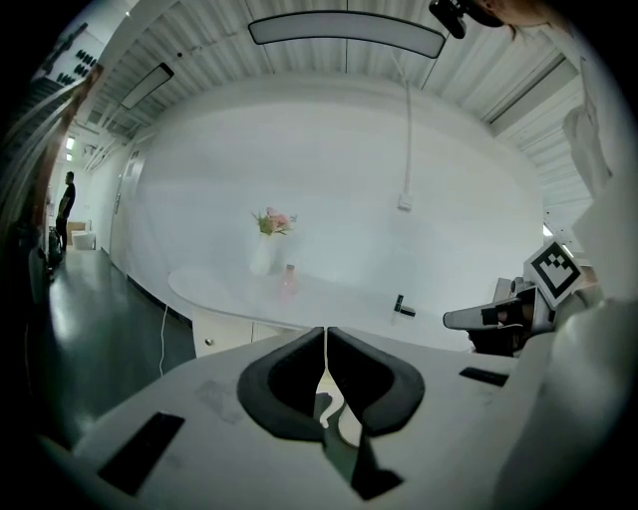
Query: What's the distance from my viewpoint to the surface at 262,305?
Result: 40.1cm, roughly.
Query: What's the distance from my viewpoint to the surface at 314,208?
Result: 88.9cm, roughly.
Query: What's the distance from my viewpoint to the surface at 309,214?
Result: 89.3cm, roughly.
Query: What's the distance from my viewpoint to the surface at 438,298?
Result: 81.9cm, roughly.
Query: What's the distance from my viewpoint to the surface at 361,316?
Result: 47.4cm, roughly.
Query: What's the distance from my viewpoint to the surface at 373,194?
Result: 85.3cm, roughly.
